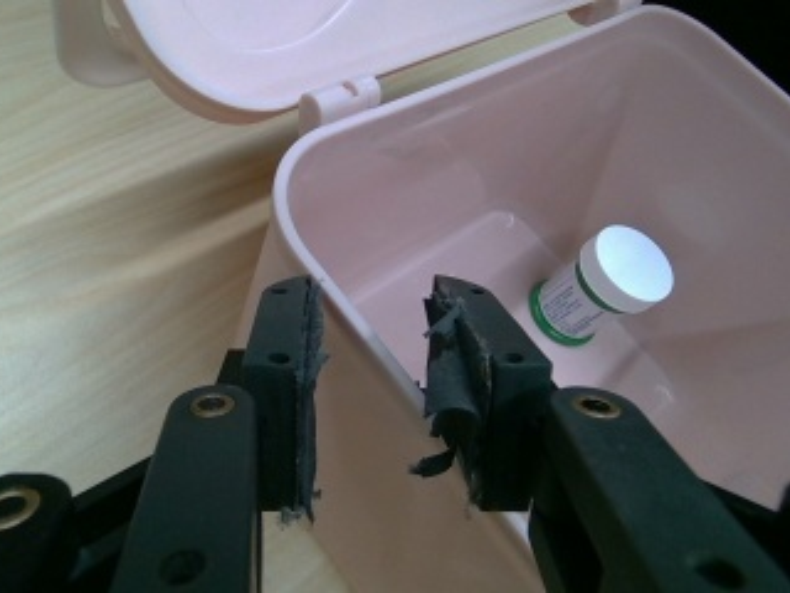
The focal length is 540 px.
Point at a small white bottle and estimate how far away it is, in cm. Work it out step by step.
Location: (618, 280)
Edges: (578, 255), (618, 315)
Apparent size = sqrt((618 - 578)**2 + (315 - 255)**2) = 72 px
Actual size ~ 3.2 cm
Depth = focal length * actual size / apparent size = 540 * 3.2 / 72 = 24.0 cm
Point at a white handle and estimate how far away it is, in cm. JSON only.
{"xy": [97, 60], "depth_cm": 15.9}
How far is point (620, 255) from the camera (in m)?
0.242
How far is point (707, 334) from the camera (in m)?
0.258
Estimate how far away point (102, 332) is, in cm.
21.6
